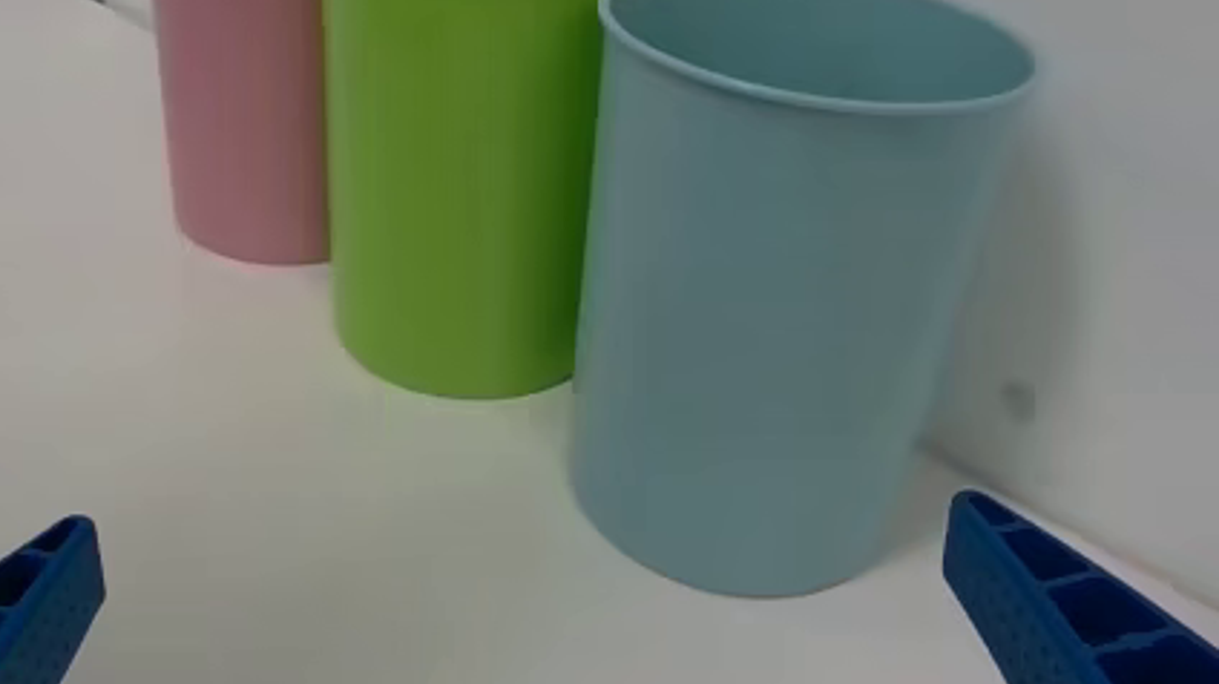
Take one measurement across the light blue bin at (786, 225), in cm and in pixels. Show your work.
Real size ≈ 14.5 cm
Opposite edges: (583, 268), (959, 294)
Apparent size = √((959 - 583)² + (294 - 268)²) = 377 px
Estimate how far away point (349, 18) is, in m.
0.50
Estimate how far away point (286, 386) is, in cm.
57.1
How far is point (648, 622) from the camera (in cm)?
45.2
